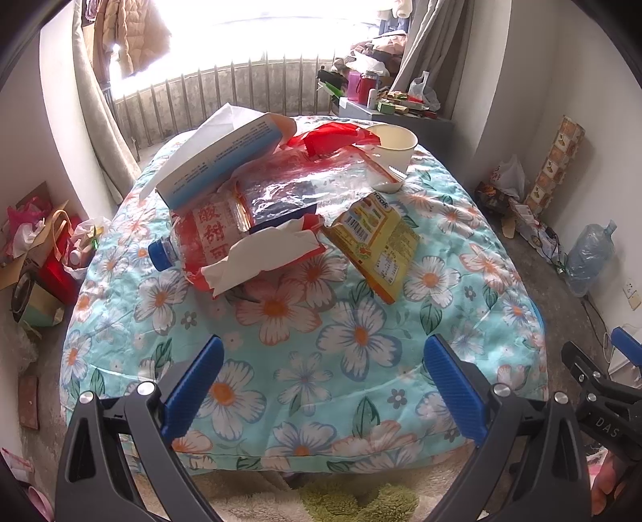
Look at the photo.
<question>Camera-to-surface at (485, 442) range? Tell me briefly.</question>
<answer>4.2 centimetres, roughly.</answer>
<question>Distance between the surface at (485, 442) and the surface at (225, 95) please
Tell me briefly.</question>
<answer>~242.4 centimetres</answer>
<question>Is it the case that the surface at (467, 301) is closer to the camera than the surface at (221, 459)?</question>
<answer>Nope</answer>
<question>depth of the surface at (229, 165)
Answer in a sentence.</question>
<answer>I'd say 19.8 centimetres.</answer>
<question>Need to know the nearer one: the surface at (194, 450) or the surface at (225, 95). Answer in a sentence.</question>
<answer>The surface at (194, 450) is nearer.</answer>
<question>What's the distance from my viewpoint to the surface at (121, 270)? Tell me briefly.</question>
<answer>Estimated at 22.4 centimetres.</answer>
